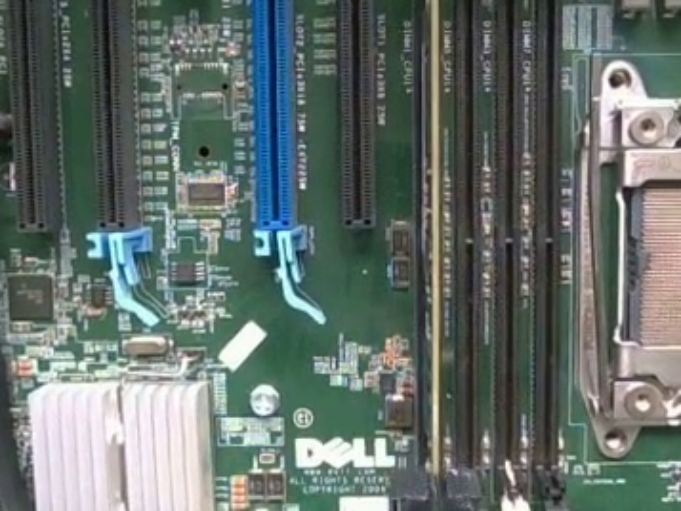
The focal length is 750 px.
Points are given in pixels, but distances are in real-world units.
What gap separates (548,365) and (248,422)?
0.081 metres

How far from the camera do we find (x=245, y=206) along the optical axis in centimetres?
19.8

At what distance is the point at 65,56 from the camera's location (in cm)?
19.7

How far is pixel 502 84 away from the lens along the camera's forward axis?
0.188 meters

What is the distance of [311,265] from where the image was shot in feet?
0.651

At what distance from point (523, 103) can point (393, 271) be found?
0.179 feet

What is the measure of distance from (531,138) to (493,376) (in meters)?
0.063

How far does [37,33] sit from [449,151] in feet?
0.354

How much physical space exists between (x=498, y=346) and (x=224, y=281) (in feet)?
0.242

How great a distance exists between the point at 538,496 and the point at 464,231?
72 millimetres

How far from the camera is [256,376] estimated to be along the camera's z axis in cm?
20.2

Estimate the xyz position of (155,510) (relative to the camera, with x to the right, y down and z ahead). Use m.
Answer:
(-0.048, 0.066, 0.199)

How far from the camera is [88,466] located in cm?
19.7

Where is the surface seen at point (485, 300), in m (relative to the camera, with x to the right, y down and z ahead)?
(0.038, 0.012, 0.194)

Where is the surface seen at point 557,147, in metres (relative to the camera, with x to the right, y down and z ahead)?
(0.056, -0.028, 0.189)

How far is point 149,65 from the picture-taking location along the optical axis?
19.7cm

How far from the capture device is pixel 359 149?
0.191 meters

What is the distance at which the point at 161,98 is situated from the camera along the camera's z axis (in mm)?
197
